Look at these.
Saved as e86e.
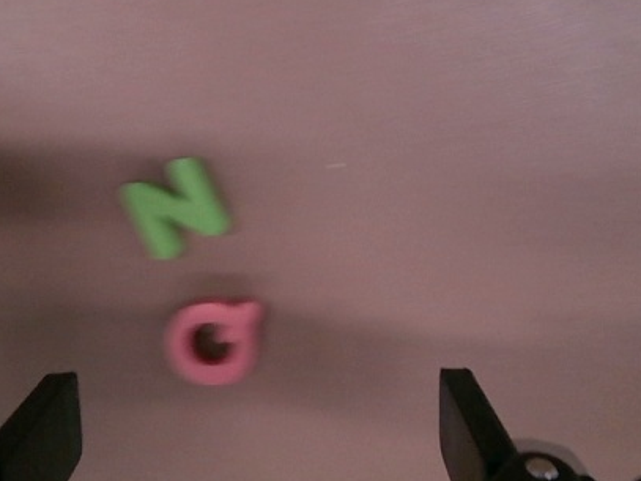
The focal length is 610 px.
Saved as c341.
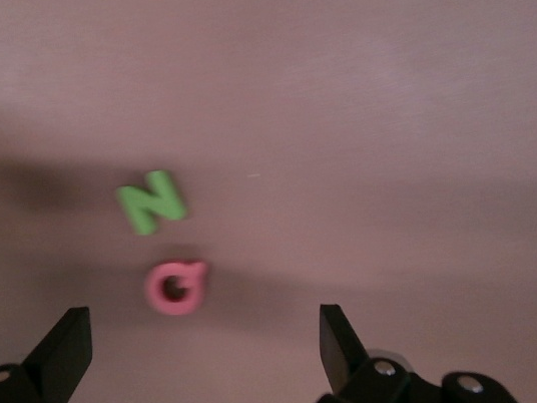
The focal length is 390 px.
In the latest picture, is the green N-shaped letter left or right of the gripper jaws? left
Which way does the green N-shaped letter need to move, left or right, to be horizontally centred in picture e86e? right
